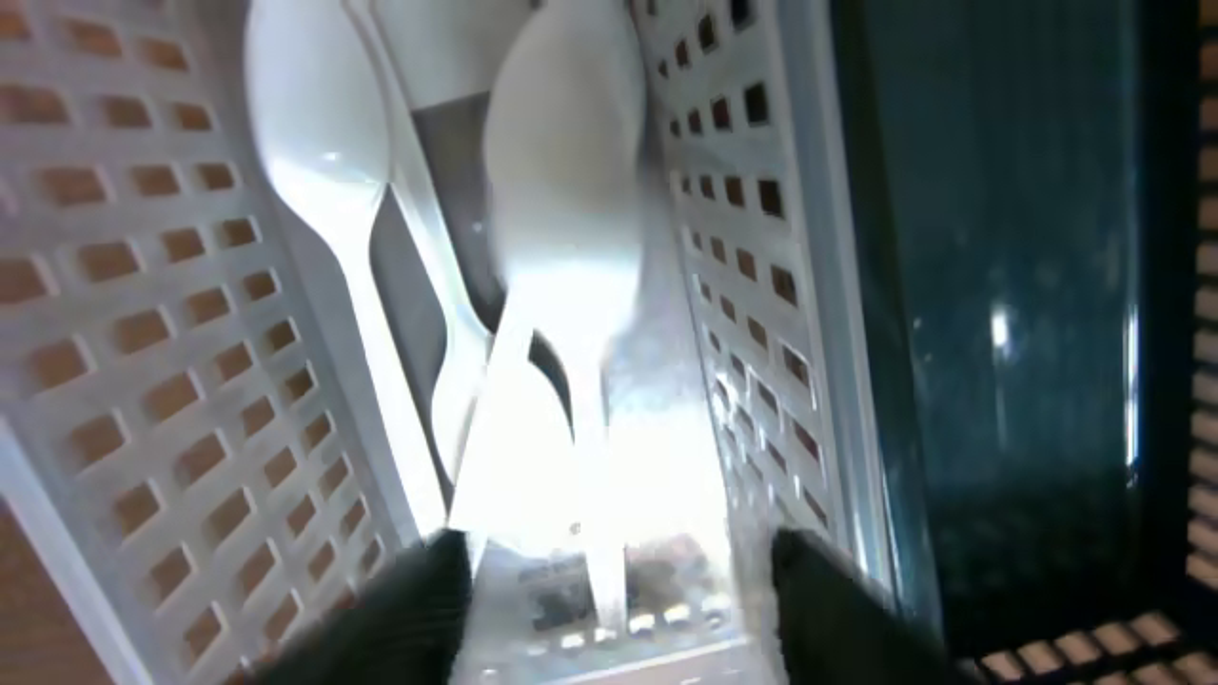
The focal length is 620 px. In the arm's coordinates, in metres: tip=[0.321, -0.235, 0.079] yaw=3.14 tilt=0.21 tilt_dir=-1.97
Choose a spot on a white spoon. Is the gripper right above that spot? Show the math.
White spoon: at (562, 172)
Spot straight below the gripper: (586, 387)
Error right in the picture ≈ -0.006 m
Error up in the picture ≈ 0.058 m
Picture right, in the arm's axes = (cos(yaw), sin(yaw)) = (cos(3.14), sin(3.14)) = (-1.000, 0.002)
Picture up, in the arm's axes = (-sin(yaw), cos(yaw)) = (-0.002, -1.000)
Move = error right × picture right + error up × picture up = -0.006 × (-1.000, 0.002) + 0.058 × (-0.002, -1.000) = (0.006, -0.058) m
New position = tip + move = (0.321, -0.235) + (0.006, -0.058) = (0.327, -0.293) m
Distance to move = √(0.006² + (-0.058)²) = 0.058 m
Lined up (within 0.02 m)? 0.058 ≥ 0.02, so no
